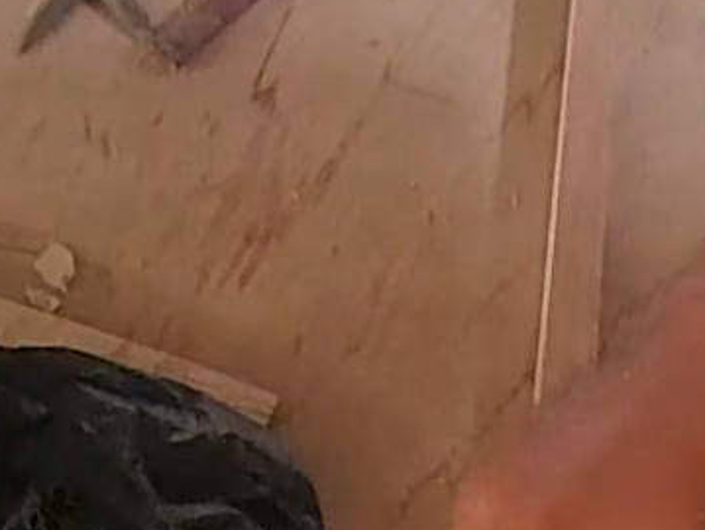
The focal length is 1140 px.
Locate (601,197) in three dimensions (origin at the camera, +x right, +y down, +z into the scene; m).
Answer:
(0.115, -0.031, 0.538)

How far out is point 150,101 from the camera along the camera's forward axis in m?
0.539

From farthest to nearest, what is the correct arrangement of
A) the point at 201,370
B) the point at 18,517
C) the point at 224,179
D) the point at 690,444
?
1. the point at 224,179
2. the point at 201,370
3. the point at 18,517
4. the point at 690,444

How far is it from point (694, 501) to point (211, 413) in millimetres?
178

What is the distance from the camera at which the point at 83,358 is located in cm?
41.7

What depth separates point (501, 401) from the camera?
0.461m

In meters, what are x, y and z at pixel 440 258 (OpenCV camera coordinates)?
(0.039, -0.003, 0.506)

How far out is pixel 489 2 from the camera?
616 millimetres

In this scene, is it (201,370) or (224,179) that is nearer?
(201,370)

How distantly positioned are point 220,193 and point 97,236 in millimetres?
59

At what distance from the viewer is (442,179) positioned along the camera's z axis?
1.755ft

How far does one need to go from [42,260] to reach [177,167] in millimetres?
78

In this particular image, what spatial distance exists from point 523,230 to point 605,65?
0.394 ft

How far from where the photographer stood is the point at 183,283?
1.587 ft

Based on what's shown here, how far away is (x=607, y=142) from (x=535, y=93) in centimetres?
4.3

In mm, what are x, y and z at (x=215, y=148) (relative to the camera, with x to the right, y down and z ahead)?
(-64, -54, 526)

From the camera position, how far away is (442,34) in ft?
1.976

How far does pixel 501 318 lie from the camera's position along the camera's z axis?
0.487 m

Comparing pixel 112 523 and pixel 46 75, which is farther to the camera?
pixel 46 75

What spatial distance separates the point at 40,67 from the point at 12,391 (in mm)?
210

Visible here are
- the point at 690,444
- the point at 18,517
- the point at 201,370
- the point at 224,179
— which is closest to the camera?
the point at 690,444

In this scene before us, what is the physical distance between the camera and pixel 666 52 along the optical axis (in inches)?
23.74
